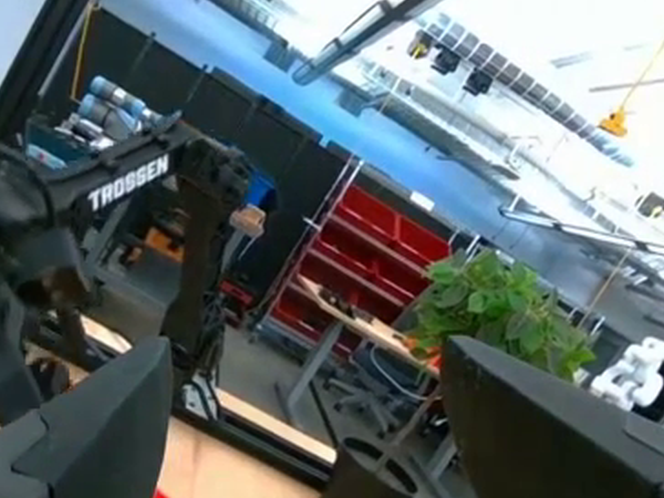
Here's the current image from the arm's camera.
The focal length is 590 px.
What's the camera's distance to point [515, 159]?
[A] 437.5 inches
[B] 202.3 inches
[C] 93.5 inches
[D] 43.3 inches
B

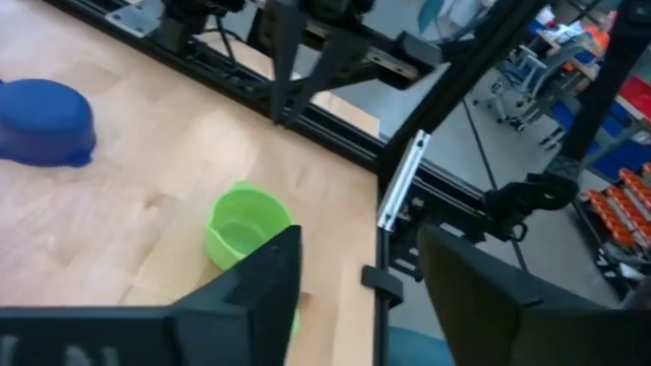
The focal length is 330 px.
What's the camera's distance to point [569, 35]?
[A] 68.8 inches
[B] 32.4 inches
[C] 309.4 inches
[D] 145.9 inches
D

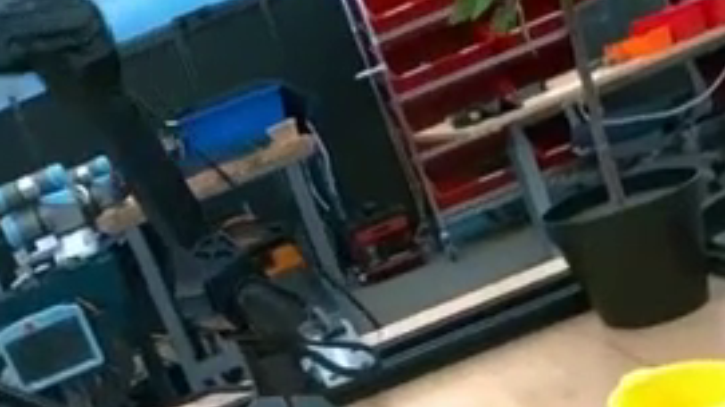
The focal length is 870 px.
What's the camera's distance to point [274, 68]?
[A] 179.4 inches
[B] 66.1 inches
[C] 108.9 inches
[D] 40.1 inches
A

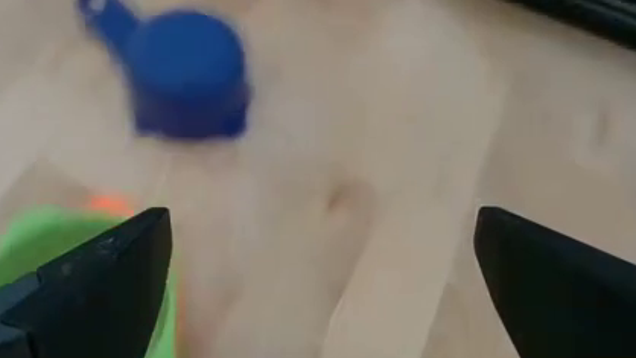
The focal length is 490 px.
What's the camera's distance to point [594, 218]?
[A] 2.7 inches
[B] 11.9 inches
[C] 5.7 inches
B

